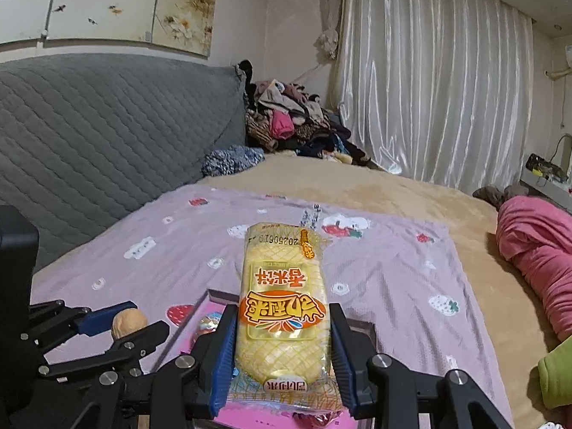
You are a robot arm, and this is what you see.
In the real scene, the grey padded headboard seen at (x=76, y=140) and the yellow snack packet seen at (x=283, y=329) are separated by 32 inches, point to point.
